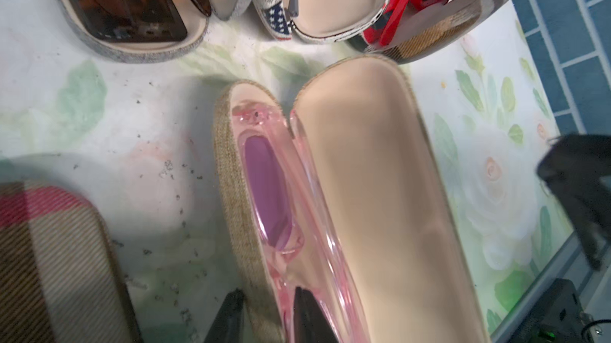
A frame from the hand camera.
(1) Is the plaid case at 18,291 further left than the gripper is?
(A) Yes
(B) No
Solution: A
